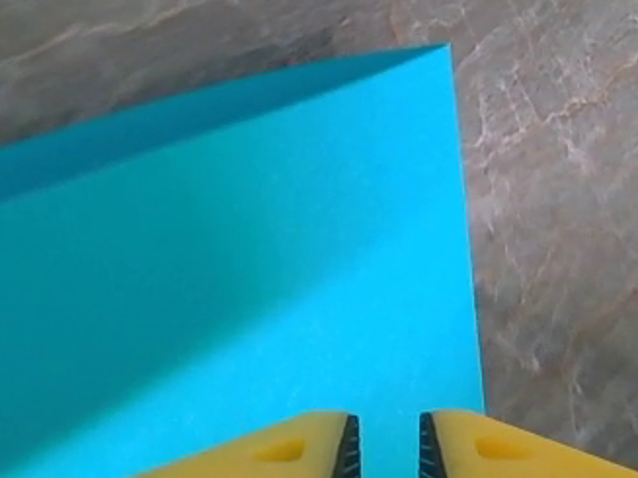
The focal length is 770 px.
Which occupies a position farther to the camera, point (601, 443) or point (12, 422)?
point (601, 443)

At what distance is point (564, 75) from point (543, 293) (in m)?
0.049

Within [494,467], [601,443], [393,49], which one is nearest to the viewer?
[494,467]

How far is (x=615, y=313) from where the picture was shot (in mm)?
186

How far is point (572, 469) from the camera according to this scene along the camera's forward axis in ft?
0.243

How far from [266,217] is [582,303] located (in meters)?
0.103

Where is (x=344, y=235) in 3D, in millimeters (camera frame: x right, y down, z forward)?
(4, -1, 112)

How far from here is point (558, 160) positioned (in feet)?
0.526

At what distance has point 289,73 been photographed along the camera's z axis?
116 mm

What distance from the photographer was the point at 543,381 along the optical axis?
0.178 meters

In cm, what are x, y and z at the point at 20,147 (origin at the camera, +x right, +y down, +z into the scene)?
(-3.8, -1.2, 10.2)

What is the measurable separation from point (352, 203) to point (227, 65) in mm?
28

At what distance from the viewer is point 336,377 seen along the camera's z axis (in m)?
0.120

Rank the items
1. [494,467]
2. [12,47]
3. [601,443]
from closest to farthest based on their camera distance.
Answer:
1. [494,467]
2. [12,47]
3. [601,443]

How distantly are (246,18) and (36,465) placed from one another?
0.067 metres

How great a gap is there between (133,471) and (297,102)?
53 mm

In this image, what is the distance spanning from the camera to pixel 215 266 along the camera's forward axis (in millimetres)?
102

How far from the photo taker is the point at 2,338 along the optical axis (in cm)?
9.0

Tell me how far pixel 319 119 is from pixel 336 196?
0.038 ft

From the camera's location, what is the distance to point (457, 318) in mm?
132

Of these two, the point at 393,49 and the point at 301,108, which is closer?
the point at 301,108

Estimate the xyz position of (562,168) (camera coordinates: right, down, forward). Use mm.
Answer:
(53, -15, 162)
